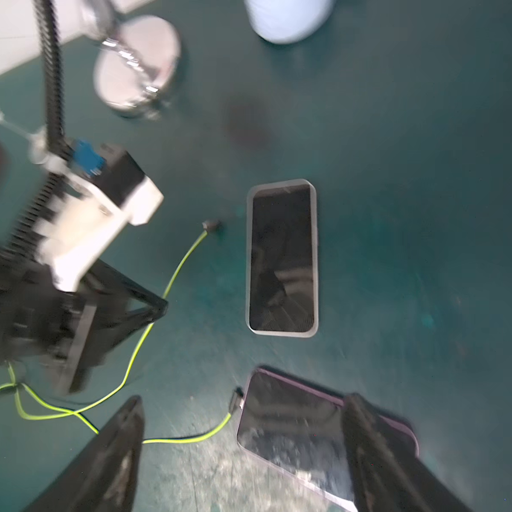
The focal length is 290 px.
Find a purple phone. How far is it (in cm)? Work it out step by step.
Position in the image: (291, 432)
Edges: (286, 472), (332, 394)
Apparent size = sqrt((332 - 286)^2 + (472 - 394)^2) = 91 px
True size: about 7.9 cm
Distance from the camera = focal length * true size / apparent size = 290 * 7.9 / 91 = 25.2 cm
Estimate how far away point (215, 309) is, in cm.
32.2
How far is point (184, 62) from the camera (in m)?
0.429
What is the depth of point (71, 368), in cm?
18.1
